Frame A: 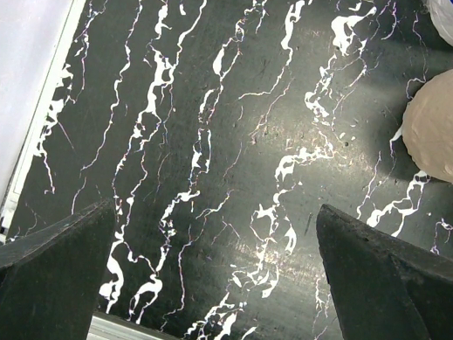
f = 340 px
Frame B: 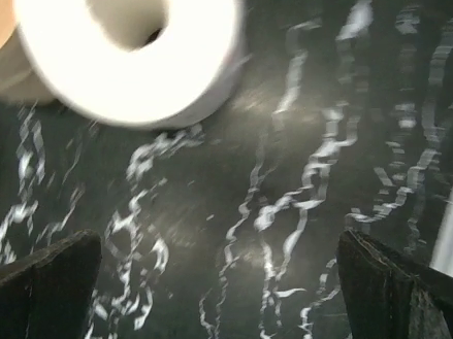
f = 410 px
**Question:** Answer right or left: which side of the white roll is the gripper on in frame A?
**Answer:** left

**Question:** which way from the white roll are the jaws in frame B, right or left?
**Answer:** right

